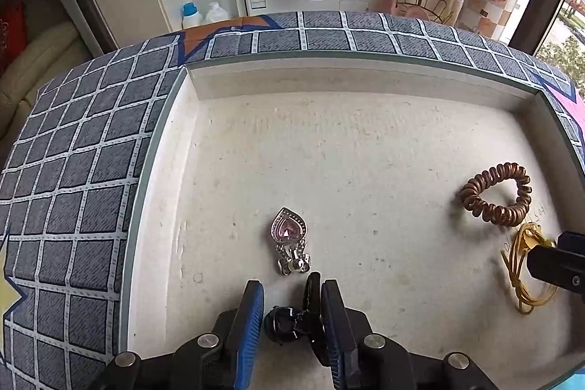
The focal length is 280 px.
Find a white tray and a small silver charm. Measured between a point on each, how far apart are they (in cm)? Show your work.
White tray: at (368, 148), depth ≈ 16.0 cm
Small silver charm: at (289, 229), depth ≈ 13.5 cm
Offset in the image plane ≈ 6.7 cm
Depth offset = 16.0 - 13.5 = 2.5 cm
Distance = √(offset in the image plane² + depth offset²) = √(6.7² + 2.5²) = 7.2 cm
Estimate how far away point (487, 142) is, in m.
0.16
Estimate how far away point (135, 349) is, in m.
0.10
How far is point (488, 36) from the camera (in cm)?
59.9
